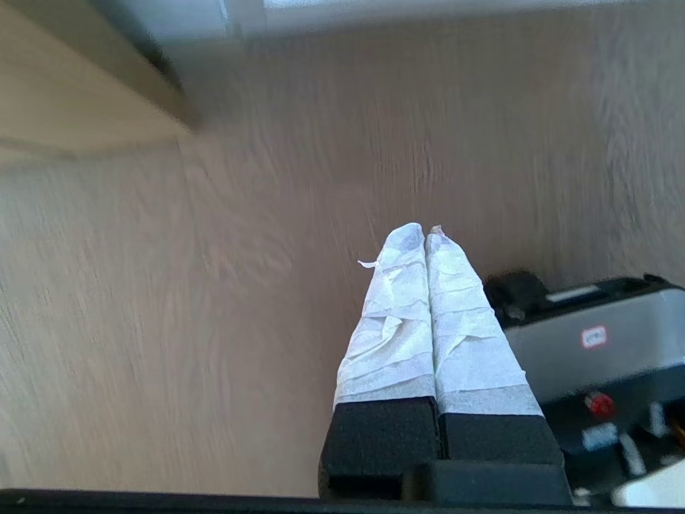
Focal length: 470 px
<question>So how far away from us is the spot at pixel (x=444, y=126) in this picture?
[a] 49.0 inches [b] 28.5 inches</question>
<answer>[b] 28.5 inches</answer>
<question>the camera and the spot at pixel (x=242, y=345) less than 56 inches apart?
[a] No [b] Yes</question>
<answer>[b] Yes</answer>
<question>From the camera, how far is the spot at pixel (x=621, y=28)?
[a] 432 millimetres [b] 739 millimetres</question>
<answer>[b] 739 millimetres</answer>
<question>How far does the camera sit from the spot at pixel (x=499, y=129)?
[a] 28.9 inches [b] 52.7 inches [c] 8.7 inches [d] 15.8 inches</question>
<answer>[a] 28.9 inches</answer>
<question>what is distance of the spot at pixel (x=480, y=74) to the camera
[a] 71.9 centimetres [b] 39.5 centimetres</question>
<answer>[a] 71.9 centimetres</answer>
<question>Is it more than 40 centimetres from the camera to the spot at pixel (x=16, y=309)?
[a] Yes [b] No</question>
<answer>[a] Yes</answer>
